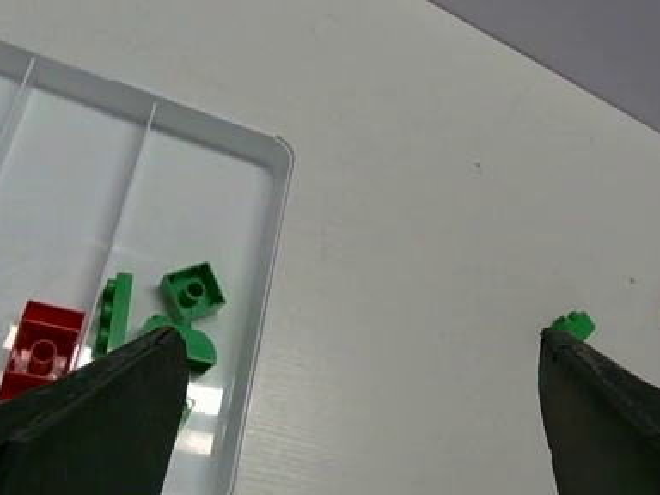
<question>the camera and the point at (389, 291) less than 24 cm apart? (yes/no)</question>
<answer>No</answer>
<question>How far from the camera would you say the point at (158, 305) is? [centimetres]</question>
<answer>46.6 cm</answer>
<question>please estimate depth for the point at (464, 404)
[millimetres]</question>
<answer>540 mm</answer>
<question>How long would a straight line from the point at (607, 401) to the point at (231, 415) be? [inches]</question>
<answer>15.1 in</answer>
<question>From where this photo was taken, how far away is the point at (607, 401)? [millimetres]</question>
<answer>98 mm</answer>
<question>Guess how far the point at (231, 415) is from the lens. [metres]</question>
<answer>0.456 m</answer>
